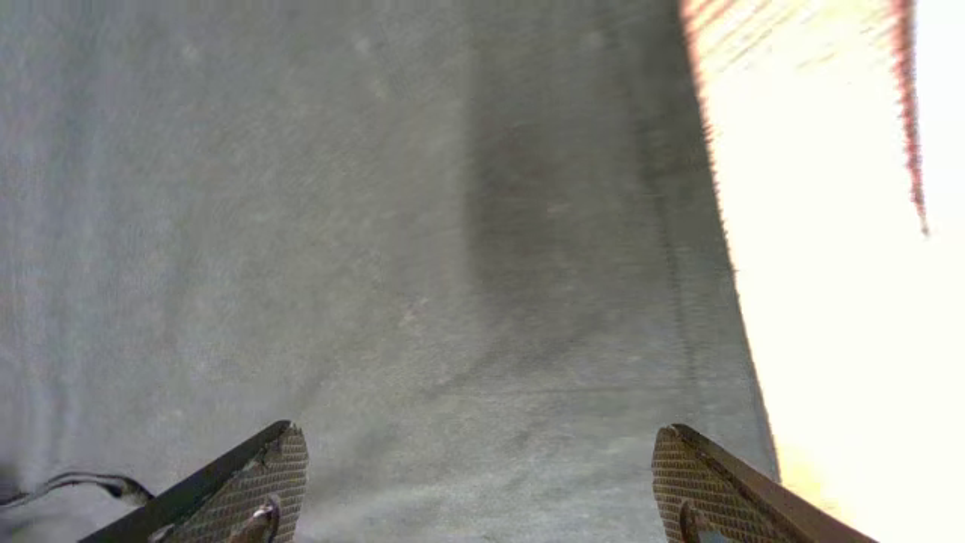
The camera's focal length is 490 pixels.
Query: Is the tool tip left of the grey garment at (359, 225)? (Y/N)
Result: N.
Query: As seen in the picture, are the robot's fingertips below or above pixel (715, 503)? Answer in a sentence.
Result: The robot's fingertips appear above pixel (715, 503) in the picture.
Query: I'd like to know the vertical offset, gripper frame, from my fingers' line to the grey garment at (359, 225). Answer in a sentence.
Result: In the tool frame, the up-or-down offset from the tool line to the grey garment at (359, 225) is 1.2 cm up.
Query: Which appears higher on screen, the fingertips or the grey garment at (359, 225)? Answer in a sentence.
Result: The grey garment at (359, 225) is higher in the image.
